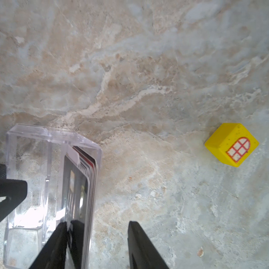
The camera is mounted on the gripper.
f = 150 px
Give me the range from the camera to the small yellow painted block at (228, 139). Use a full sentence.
Relative to the camera, the small yellow painted block at (228, 139) sits at a depth of 16.8 cm.
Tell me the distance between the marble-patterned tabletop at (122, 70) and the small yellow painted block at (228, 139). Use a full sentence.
The distance from the marble-patterned tabletop at (122, 70) to the small yellow painted block at (228, 139) is 11.7 cm.
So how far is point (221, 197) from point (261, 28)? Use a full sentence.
The distance separating point (221, 197) and point (261, 28) is roughly 16.5 cm.
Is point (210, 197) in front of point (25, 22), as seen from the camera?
no
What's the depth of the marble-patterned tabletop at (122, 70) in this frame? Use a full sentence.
The marble-patterned tabletop at (122, 70) is at a depth of 15.5 cm.
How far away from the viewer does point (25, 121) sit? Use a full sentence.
From the lens, point (25, 121) is about 13.1 cm away.
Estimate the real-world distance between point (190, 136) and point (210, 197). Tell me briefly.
Straight-line distance, point (190, 136) to point (210, 197): 7.1 cm.
